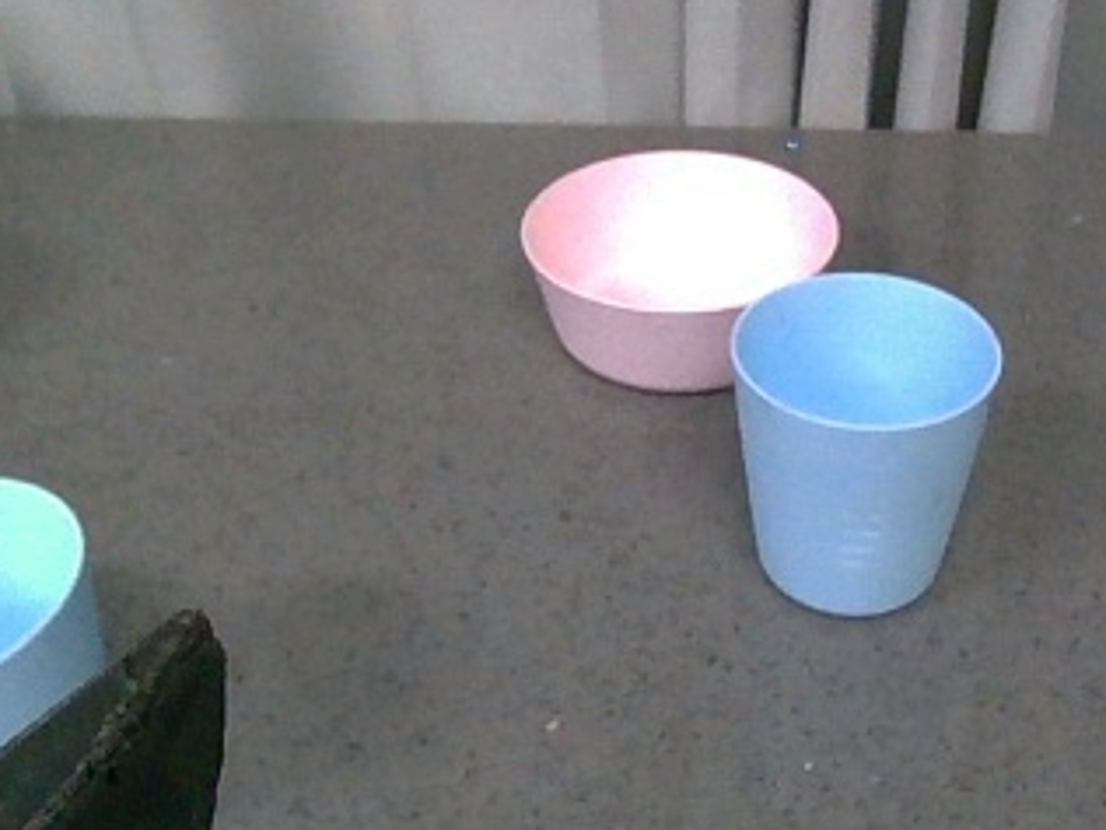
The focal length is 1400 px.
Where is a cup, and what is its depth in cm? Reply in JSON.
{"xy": [862, 369], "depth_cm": 43.6}
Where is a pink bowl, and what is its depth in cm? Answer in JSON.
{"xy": [652, 246], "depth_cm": 57.8}
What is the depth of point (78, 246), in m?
0.607
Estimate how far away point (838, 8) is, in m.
0.664
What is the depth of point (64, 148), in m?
0.686
